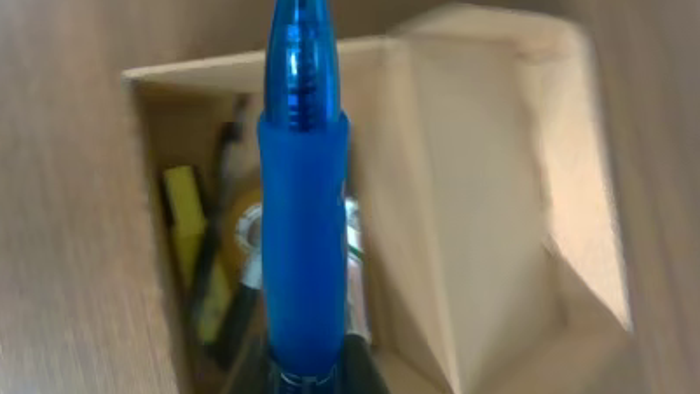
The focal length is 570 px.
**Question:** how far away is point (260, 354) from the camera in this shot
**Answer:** From the viewpoint of this photo, point (260, 354) is 8.3 cm away.

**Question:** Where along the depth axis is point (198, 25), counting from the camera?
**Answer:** The depth of point (198, 25) is 35.2 cm.

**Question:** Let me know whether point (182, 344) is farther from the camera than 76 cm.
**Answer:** no

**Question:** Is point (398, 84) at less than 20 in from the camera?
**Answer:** yes

